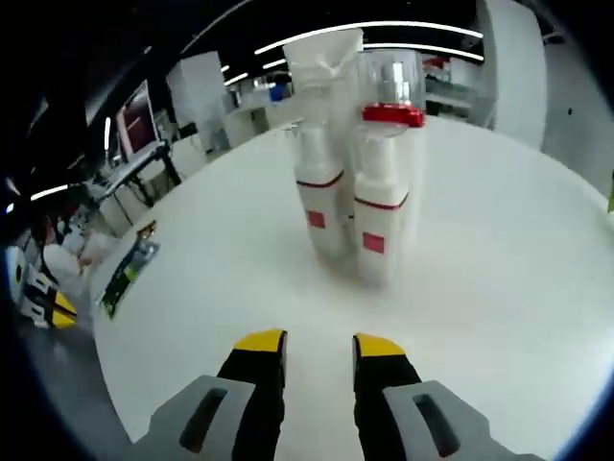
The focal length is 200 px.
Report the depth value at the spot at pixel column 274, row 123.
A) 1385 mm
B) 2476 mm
B)
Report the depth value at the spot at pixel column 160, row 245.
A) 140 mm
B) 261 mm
B)
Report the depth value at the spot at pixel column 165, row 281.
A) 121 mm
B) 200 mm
B)
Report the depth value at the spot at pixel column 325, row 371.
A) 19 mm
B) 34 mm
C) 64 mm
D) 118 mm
D)
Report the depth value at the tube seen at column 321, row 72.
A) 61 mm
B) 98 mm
B)
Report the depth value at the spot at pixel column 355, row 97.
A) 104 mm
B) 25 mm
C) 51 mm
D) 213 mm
A)
